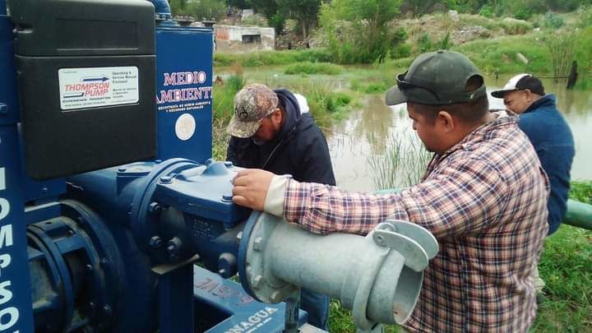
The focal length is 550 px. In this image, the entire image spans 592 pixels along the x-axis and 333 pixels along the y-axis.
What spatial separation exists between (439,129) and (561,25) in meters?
26.9

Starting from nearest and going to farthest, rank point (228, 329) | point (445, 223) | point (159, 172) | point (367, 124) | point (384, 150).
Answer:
point (445, 223) → point (159, 172) → point (228, 329) → point (384, 150) → point (367, 124)

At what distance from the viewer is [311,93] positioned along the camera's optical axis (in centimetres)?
1169

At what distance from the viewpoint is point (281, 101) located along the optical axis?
255 centimetres

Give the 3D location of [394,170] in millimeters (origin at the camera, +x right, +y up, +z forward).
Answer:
(1131, -47, 6305)

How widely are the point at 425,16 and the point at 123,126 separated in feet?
109

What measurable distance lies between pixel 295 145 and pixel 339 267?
4.74 ft

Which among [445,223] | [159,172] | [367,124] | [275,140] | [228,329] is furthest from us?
[367,124]

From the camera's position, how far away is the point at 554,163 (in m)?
2.92

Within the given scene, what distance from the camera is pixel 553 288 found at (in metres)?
3.29

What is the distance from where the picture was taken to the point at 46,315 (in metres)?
1.46

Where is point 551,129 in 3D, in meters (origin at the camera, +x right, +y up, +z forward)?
(1.38, 0.20, 2.96)

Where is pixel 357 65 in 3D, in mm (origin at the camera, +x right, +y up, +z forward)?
(2772, 4577, 24797)

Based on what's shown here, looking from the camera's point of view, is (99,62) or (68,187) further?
(68,187)

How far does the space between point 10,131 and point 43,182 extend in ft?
1.45

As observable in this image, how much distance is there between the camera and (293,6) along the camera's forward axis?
38812mm

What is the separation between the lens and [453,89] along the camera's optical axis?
4.43 ft

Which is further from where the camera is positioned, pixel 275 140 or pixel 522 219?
pixel 275 140

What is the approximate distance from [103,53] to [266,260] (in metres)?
0.54

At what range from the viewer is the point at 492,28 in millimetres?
28000

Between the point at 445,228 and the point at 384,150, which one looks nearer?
the point at 445,228

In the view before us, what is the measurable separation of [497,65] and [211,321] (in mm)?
18894

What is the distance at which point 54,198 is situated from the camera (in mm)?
1531
